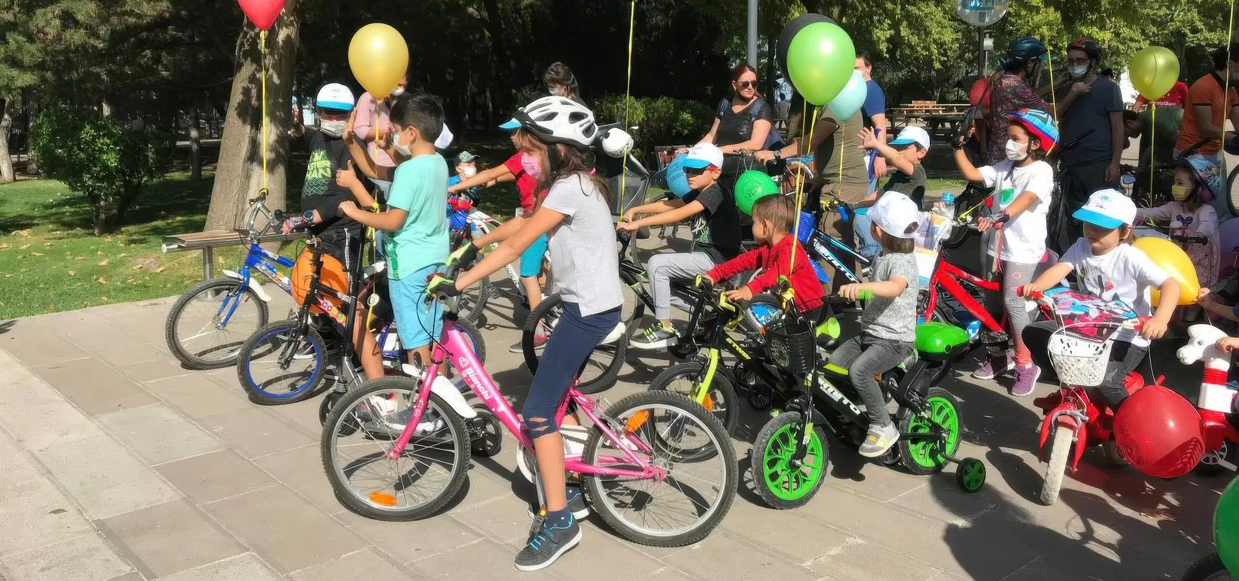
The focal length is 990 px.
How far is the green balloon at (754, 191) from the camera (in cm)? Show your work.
Opposite edges: (736, 206), (771, 177)
Actual size: about 30.5 cm
Size in pixels = sqrt((771 - 736)^2 + (206 - 177)^2) = 45 px
Depth = focal length * actual size / size in pixels = 990 * 30.5 / 45 = 671.0 cm
